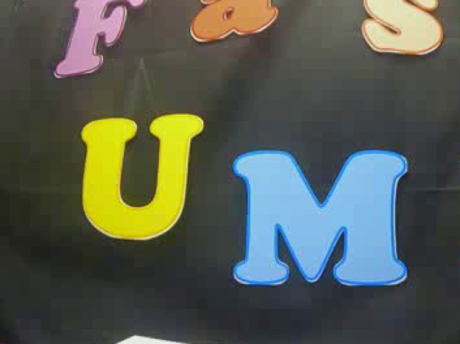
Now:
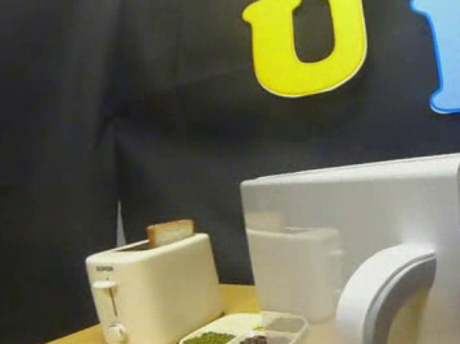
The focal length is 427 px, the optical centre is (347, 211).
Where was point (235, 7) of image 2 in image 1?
[79, 118]
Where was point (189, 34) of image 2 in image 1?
[35, 135]
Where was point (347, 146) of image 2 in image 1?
[151, 289]
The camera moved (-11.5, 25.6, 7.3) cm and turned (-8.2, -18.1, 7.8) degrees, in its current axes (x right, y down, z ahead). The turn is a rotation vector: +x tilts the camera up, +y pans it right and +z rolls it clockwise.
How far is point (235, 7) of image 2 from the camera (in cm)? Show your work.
In image 1: (79, 118)
Lens distortion: too large to triangulate
Estimated depth ≈ 94.2 cm
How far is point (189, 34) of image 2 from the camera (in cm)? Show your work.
In image 1: (35, 135)
Lens distortion: too large to triangulate
Estimated depth ≈ 98.7 cm
